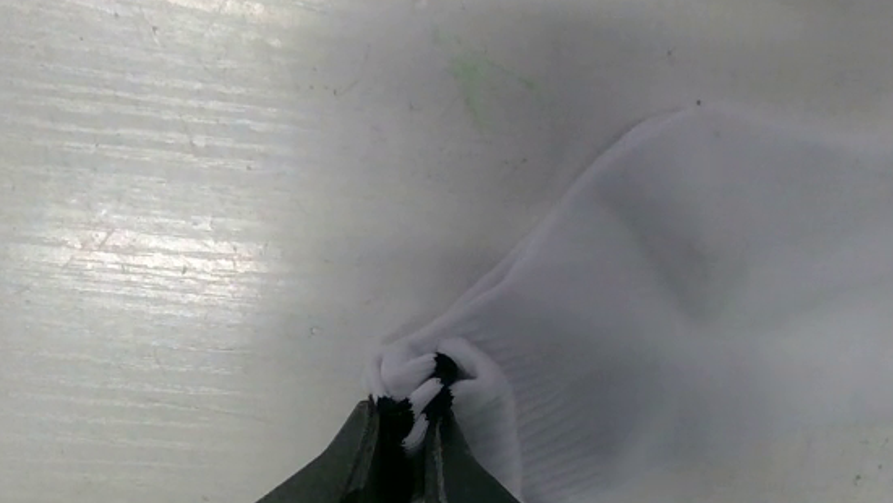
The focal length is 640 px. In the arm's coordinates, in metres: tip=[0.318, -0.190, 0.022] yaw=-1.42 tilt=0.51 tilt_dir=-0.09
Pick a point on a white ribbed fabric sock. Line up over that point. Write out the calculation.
White ribbed fabric sock: at (738, 283)
Where the gripper would land: (410, 418)
Error right in the picture ~ 0.082 m
Error up in the picture ~ 0.028 m
Picture right, in the arm's axes = (cos(yaw), sin(yaw)) = (cos(-1.42), sin(-1.42)) = (0.150, -0.989)
Picture up, in the arm's axes = (-sin(yaw), cos(yaw)) = (0.989, 0.150)
Move = error right * picture right + error up * picture up = 0.082 * (0.150, -0.989) + 0.028 * (0.989, 0.150) = (0.040, -0.077) m
Goal = tip + move = (0.318, -0.190) + (0.040, -0.077) = (0.358, -0.267) m
Length of the move = sqrt(0.040**2 + (-0.077)**2) = 0.087 m
Lined up before moving (within 0.02 m)? 0.087 >= 0.02, so no
